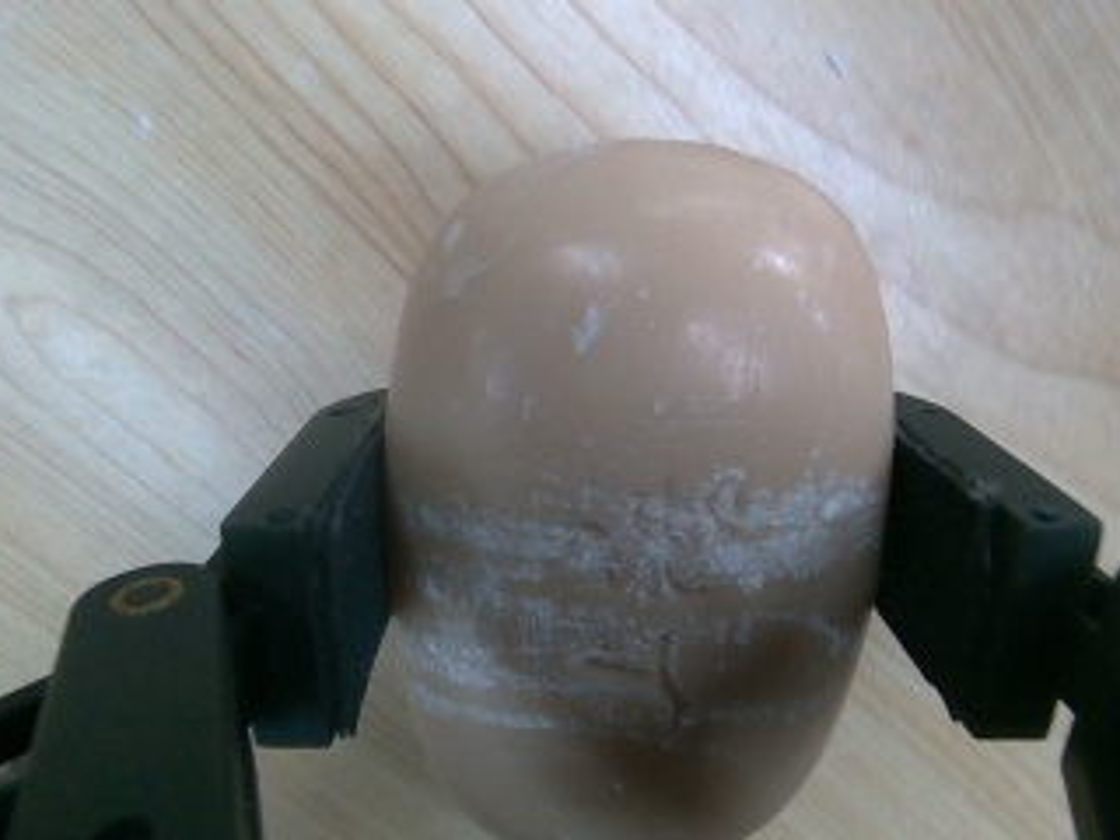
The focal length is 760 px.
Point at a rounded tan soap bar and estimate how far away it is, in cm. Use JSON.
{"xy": [638, 446], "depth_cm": 6.7}
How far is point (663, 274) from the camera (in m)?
0.07
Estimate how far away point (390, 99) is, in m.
0.11
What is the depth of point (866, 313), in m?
0.07
